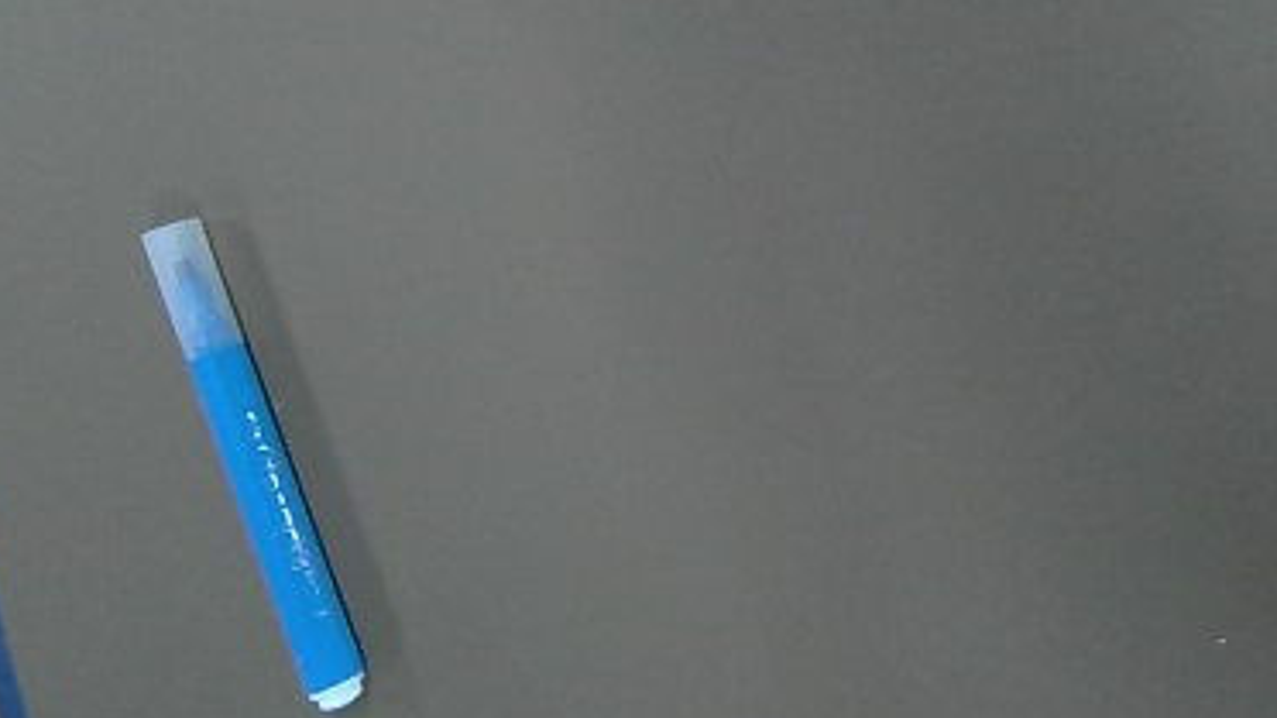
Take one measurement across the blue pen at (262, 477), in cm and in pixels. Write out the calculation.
Real span ≈ 13.3 cm
Edge pixels: (170, 223), (344, 704)
Span in the image = √((344 - 170)² + (704 - 223)²) = 512 px
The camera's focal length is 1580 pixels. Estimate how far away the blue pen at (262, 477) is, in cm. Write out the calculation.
Depth = focal length · real span / span in the image = 1580 · 13.3 / 512 = 41.0 cm
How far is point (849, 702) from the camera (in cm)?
38.4
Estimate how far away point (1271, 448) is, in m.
0.354
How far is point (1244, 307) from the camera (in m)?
0.354
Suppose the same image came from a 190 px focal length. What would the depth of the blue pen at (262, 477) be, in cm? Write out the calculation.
Depth = focal length · real span / span in the image = 190 · 13.3 / 512 = 4.9 cm
